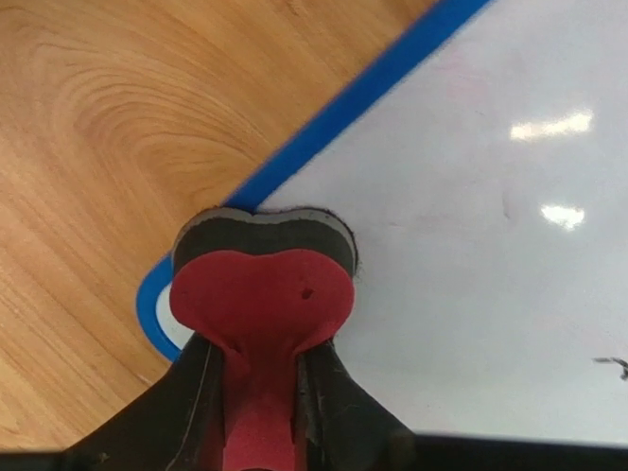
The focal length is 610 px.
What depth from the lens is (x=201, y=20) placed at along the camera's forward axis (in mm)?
186

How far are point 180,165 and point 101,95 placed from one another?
0.101 feet

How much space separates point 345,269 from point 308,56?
0.325ft

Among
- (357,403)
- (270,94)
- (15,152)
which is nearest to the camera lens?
(357,403)

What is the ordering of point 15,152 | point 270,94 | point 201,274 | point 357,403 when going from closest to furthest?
point 357,403, point 201,274, point 15,152, point 270,94

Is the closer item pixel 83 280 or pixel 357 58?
pixel 83 280

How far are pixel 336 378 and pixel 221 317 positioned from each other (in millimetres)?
27

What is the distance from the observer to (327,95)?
0.652 ft

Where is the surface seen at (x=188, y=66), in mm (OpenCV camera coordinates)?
(-38, -51, 186)

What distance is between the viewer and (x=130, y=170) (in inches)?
7.18

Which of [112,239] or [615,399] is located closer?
[112,239]

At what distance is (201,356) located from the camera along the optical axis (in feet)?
0.387

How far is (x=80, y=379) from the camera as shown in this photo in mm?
181

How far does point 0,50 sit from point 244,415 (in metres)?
0.126

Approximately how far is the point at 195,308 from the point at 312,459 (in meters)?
0.052

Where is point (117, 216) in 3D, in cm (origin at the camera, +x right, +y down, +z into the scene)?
(-6.0, -0.6, 18.2)

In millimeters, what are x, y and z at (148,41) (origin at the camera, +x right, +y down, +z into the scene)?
(-50, -58, 182)

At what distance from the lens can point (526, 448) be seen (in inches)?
1.41

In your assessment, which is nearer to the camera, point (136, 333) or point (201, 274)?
point (201, 274)

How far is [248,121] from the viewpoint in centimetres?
19.2

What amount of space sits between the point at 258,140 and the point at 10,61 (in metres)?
0.076

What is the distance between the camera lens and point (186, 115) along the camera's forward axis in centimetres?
18.6

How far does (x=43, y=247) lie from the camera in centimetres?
17.6
